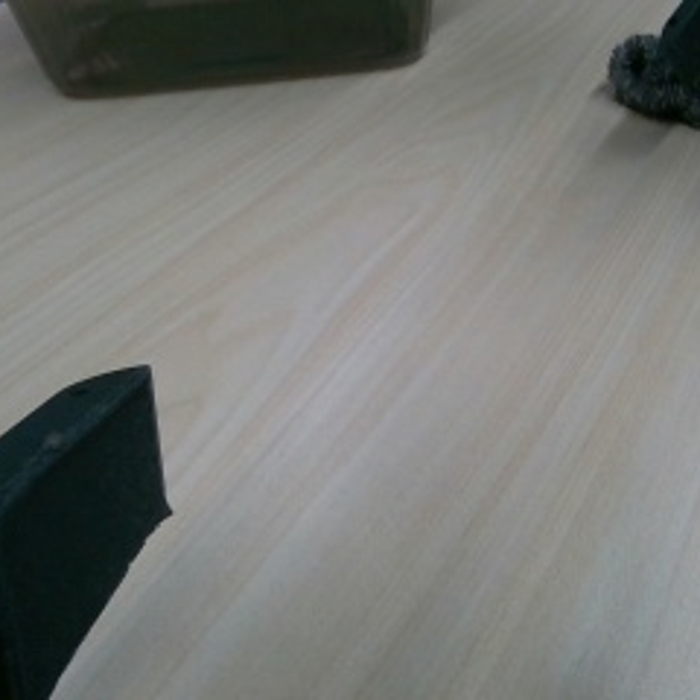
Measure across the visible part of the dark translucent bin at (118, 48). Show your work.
Actual span ≈ 18.9 cm
Edges: (33, 48), (421, 48)
Span in the image = 421 - 33 = 388 px
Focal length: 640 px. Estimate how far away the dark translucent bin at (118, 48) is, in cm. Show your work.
Distance from the camera = focal length · actual span / span in the image = 640 · 18.9 / 388 = 31.2 cm
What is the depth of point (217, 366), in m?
0.194
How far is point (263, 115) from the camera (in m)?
0.301
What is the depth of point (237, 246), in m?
0.233
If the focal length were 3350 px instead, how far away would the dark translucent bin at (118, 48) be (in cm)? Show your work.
Distance from the camera = focal length · actual span / span in the image = 3350 · 18.9 / 388 = 163.2 cm
